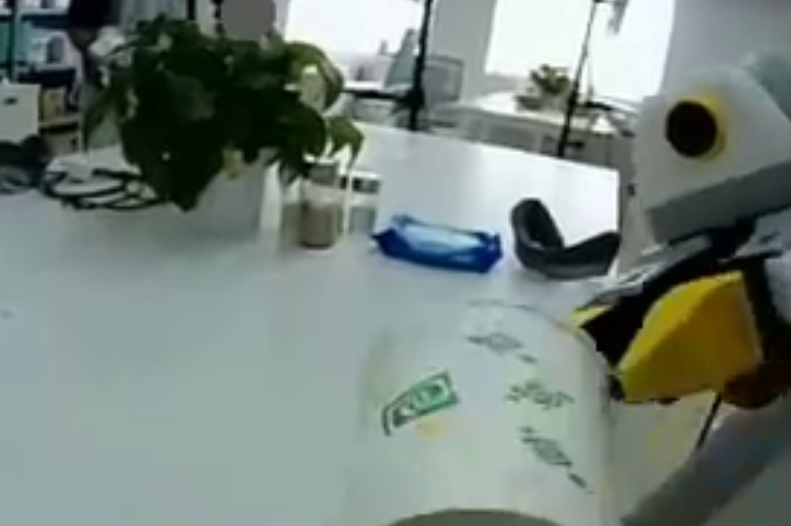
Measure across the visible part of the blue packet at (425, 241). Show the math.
Actual size: about 17.7 cm
Endpoints: (377, 232), (502, 257)
Size in pixels = sqrt((502 - 377)^2 + (257 - 232)^2) = 127 px
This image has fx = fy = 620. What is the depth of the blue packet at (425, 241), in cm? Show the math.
Depth = focal length * actual size / size in pixels = 620 * 17.7 / 127 = 86.4 cm
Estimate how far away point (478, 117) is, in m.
3.60
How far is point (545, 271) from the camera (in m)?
0.85
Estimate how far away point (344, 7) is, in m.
5.35
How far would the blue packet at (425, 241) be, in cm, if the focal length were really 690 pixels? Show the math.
Depth = focal length * actual size / size in pixels = 690 * 17.7 / 127 = 96.2 cm
